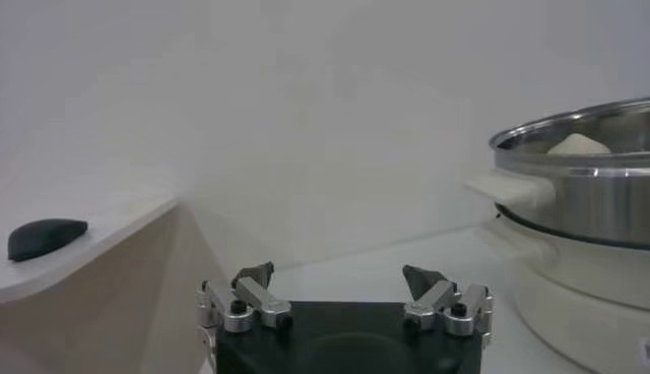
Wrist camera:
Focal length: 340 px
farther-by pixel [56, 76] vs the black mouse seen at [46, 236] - 167 mm
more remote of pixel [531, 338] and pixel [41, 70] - Pixel [41, 70]
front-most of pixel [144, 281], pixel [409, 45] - Pixel [409, 45]
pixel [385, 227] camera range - 678 mm
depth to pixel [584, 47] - 599 mm
